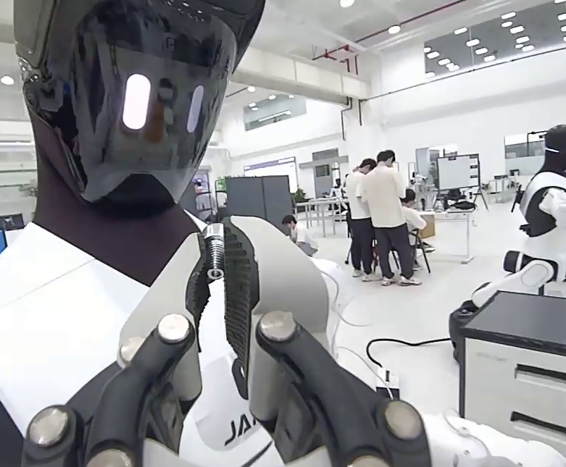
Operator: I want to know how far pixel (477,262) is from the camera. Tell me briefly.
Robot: Maybe 13.1 ft.
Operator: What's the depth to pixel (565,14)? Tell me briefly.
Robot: Somewhere near 17.8 ft.
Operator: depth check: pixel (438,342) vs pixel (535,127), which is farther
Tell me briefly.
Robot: pixel (535,127)
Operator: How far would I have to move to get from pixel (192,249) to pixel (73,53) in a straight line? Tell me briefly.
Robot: roughly 0.6 ft
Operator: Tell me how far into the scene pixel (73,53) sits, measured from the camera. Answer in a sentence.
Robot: That's 0.7 ft.
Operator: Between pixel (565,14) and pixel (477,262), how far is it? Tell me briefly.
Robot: roughly 14.8 ft
